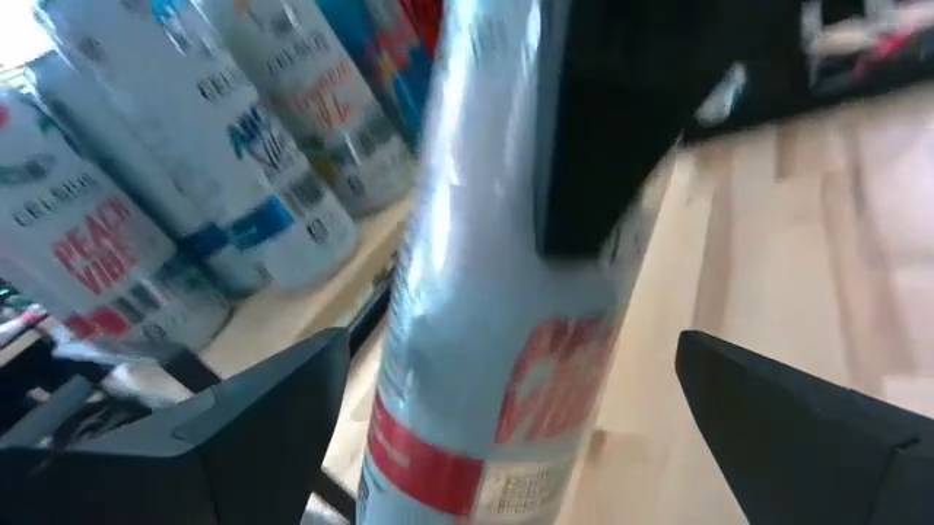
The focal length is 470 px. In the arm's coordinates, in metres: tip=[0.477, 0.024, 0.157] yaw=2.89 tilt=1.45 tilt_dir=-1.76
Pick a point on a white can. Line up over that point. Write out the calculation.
White can: at (85, 241)
Spot straight below the gripper: (514, 349)
Gap right in the image ≈ -0.188 m
Gap up in the image ≈ 0.117 m
Image right, in the arm's axes = (cos(yaw), sin(yaw)) = (cos(2.89), sin(2.89)) = (-0.969, 0.249)
Image up, in the arm's axes = (-sin(yaw), cos(yaw)) = (-0.249, -0.969)
Move = gap right × image right + gap up × image up = -0.188 × (-0.969, 0.249) + 0.117 × (-0.249, -0.969) = (0.153, -0.160) m
Target = tip + move = (0.477, 0.024) + (0.153, -0.160) = (0.630, -0.136) m
Length of the move = √(0.153² + (-0.160)²) = 0.221 m
Lined up already (within 0.02 m)? 0.221 ≥ 0.02, so no
